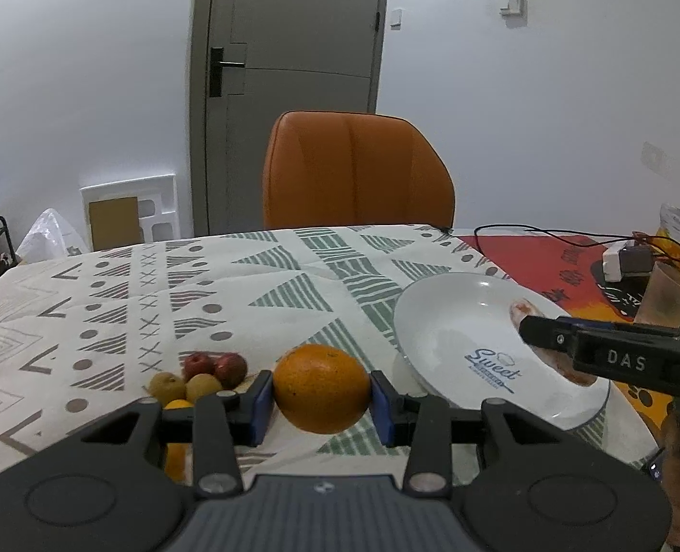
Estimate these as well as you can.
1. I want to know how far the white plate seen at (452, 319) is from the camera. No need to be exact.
around 0.34 metres
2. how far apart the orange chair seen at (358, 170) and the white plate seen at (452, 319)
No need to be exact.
around 0.55 metres
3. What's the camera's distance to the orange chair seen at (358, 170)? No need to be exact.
around 0.80 metres
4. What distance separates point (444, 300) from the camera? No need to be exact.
around 0.34 metres
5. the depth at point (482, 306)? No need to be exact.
around 0.35 metres
